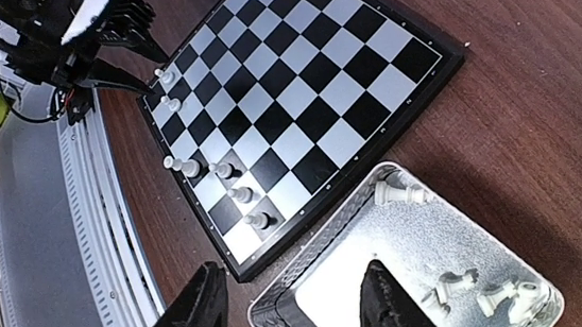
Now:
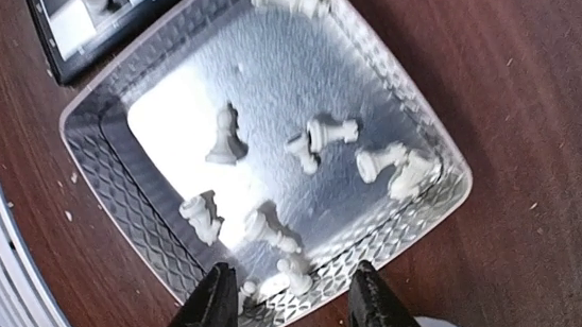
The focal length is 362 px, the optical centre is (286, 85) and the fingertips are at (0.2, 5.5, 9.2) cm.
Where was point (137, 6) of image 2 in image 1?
[290, 220]
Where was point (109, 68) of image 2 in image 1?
[280, 271]
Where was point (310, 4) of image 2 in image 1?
[419, 195]
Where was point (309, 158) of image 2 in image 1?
[440, 308]
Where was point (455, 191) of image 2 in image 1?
[556, 308]
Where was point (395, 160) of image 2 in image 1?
[508, 295]
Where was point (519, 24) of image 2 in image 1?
out of view
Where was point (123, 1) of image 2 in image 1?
[278, 217]
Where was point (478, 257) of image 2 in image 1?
out of view
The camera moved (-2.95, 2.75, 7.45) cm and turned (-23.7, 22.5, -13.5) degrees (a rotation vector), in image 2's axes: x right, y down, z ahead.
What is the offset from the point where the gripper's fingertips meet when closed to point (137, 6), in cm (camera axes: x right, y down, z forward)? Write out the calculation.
Match in image 1: (290, 220)
Lens distortion: too large to triangulate
Depth by eye ~ 21.4 cm
Right of the camera ~ -9.5 cm
Down from the camera ~ -5.0 cm
Offset = (right, down, depth) - fingertips = (-9.5, -5.0, 21.4) - (0.2, 5.5, 9.2) = (-9.7, -10.5, 12.2) cm
Is that point where the fingertips would close? no
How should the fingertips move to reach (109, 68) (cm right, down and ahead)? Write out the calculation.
Match in image 1: (280, 271)
Lens distortion: too large to triangulate
Depth by eye ~ 18.0 cm
Right of the camera ~ -9.6 cm
Down from the camera ~ -0.9 cm
Offset = (right, down, depth) - fingertips = (-9.6, -0.9, 18.0) - (0.2, 5.5, 9.2) = (-9.8, -6.4, 8.8) cm
Is that point where the fingertips would close? no
